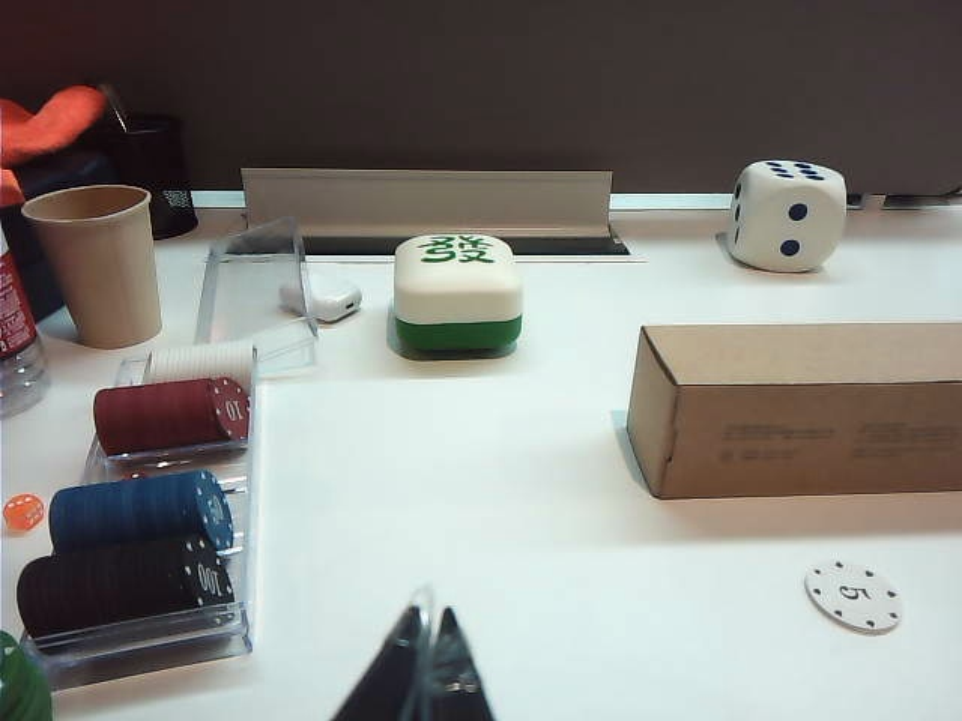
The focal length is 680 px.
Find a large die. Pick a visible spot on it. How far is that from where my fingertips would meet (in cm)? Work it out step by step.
Where the fingertips would meet: at (427, 635), depth ≈ 9.5 cm
Large die: at (786, 224), depth ≈ 59.1 cm
Ahead = object depth - fingertip depth = 59.1 - 9.5 = 49.6 cm
Right of the fingertips ≈ 26.2 cm
Down from the fingertips ≈ -15.7 cm
Distance = √(ahead² + right² + down²) = √(49.6² + 26.2² + (-15.7)²) = 58.3 cm
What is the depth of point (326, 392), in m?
0.425
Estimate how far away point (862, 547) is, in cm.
32.1
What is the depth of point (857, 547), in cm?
32.1
